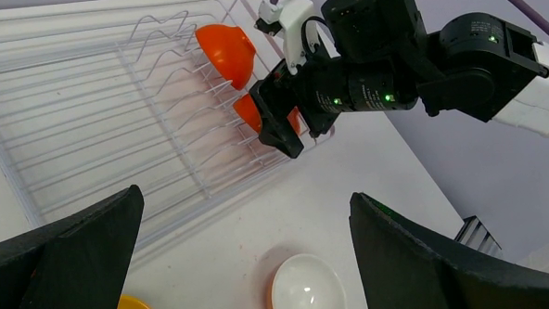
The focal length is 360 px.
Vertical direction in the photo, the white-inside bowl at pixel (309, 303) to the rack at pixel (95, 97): up.
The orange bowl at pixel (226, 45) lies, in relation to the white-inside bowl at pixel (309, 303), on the left side of it in the image.
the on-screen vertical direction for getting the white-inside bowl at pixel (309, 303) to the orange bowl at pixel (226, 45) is up
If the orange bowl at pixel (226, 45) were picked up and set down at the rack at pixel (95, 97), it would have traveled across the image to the left.
